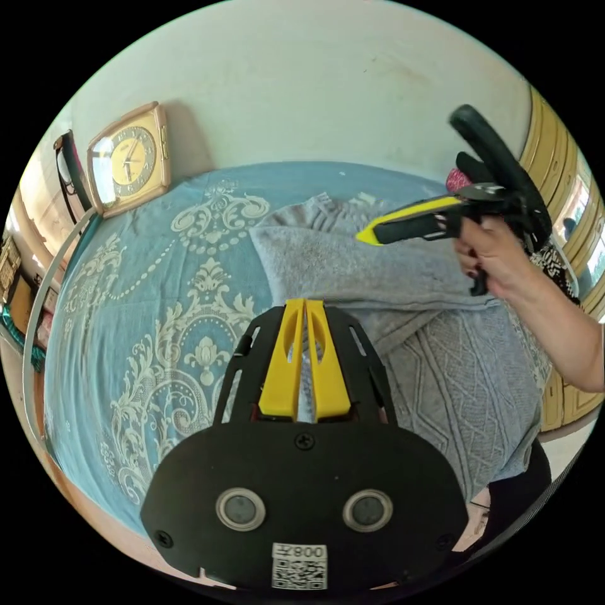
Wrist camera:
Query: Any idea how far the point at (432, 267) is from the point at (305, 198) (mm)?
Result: 361 millimeters
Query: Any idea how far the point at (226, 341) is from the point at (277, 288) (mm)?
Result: 109 millimeters
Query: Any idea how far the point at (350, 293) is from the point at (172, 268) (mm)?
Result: 348 millimeters
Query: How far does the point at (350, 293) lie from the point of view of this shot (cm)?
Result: 24.7 centimeters
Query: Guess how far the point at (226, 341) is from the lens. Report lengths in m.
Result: 0.239 meters
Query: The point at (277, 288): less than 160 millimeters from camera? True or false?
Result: false
